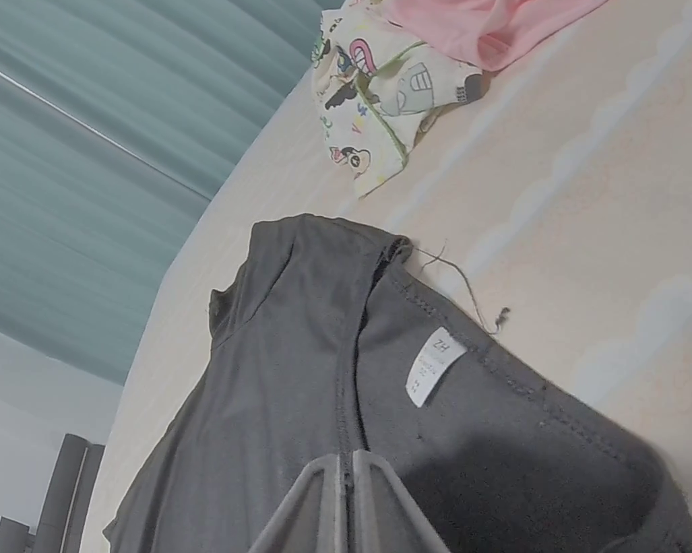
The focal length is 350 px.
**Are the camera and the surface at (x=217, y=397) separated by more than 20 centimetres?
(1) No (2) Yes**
(2) Yes

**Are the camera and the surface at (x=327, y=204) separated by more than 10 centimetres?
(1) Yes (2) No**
(1) Yes

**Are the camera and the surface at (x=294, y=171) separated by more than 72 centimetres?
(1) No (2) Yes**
(1) No

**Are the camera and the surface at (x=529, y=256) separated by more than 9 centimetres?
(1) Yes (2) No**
(1) Yes

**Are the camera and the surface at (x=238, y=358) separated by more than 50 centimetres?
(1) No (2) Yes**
(1) No

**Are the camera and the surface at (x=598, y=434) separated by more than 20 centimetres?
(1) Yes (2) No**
(2) No

